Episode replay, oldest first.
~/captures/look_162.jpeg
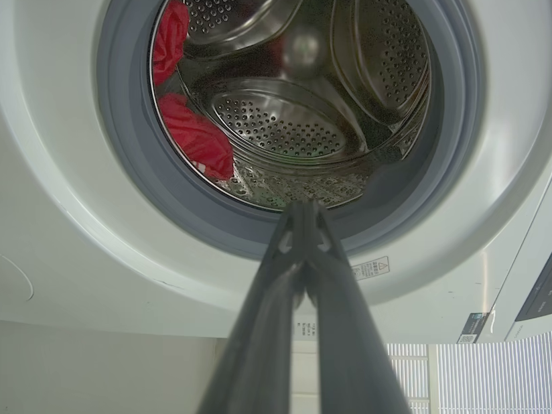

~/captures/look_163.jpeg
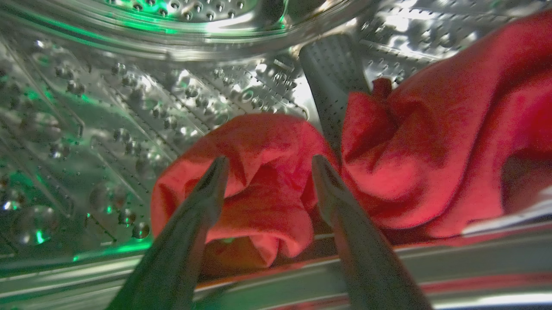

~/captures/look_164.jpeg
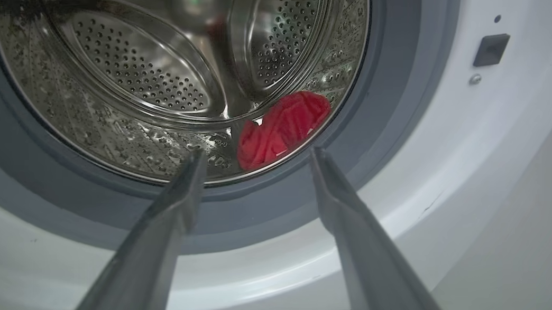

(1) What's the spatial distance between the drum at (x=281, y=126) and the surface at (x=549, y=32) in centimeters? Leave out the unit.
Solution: 27.0
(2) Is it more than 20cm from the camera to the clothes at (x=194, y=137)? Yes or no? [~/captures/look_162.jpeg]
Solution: yes
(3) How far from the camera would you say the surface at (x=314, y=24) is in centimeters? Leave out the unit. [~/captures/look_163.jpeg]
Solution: 28.3
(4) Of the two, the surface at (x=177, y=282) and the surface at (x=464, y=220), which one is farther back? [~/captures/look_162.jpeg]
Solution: surface at (x=177, y=282)
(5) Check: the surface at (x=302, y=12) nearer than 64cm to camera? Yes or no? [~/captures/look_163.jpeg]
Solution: yes
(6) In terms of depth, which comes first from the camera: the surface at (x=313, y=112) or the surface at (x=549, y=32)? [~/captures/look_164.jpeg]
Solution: surface at (x=549, y=32)
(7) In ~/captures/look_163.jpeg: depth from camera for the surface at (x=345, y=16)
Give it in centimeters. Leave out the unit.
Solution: 27.0
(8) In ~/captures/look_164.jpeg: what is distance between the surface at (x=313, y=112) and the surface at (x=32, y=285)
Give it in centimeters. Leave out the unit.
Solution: 35.6
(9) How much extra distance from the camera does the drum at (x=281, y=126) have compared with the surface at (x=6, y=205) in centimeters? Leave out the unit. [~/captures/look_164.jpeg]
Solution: 19.3
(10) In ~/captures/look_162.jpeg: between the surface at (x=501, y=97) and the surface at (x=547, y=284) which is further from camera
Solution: surface at (x=547, y=284)
